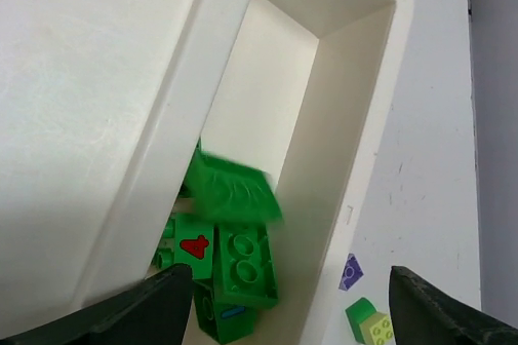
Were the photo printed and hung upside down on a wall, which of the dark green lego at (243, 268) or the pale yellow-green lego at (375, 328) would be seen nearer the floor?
The dark green lego
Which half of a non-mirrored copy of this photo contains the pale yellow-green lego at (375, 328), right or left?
Right
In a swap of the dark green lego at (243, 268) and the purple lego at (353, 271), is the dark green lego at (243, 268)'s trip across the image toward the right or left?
Right
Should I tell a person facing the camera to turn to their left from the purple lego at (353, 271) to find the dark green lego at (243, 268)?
No
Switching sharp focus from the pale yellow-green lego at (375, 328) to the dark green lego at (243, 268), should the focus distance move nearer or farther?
Nearer
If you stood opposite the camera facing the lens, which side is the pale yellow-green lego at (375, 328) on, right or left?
Left
